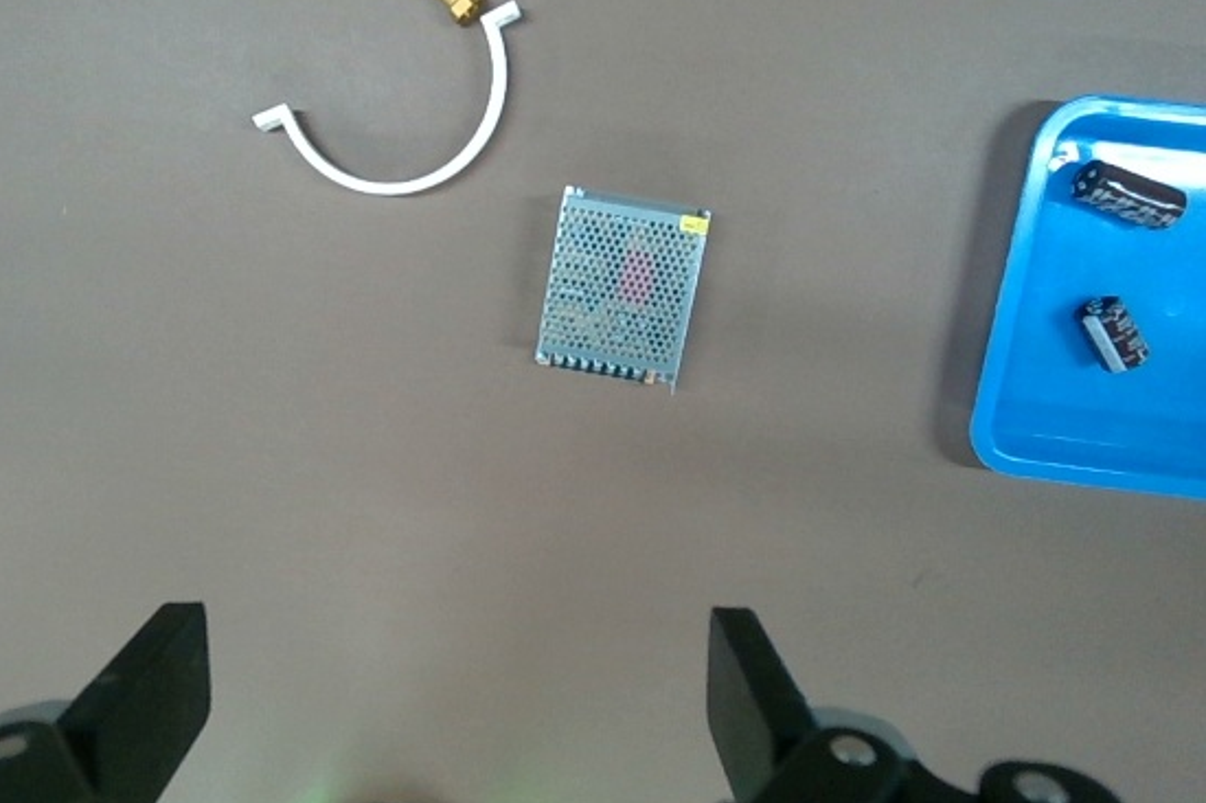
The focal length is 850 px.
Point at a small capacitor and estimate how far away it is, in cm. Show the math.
Pixel: (1106, 321)
Edge pixels: (1093, 298), (1132, 367)
Apparent span = √((1132 − 1093)² + (367 − 298)²) = 79 px
Actual span ≈ 5.5 cm
Depth = focal length × actual span / apparent span = 850 × 5.5 / 79 = 59.2 cm
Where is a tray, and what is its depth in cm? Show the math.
Pixel: (1062, 420)
Edge pixels: (1088, 97), (1088, 483)
Apparent span = 483 − 97 = 386 px
Actual span ≈ 26.6 cm
Depth = focal length × actual span / apparent span = 850 × 26.6 / 386 = 58.6 cm
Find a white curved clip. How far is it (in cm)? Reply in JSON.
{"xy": [272, 119], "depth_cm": 58.7}
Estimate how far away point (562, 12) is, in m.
0.586
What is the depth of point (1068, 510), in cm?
63.2
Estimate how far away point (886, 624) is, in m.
0.656
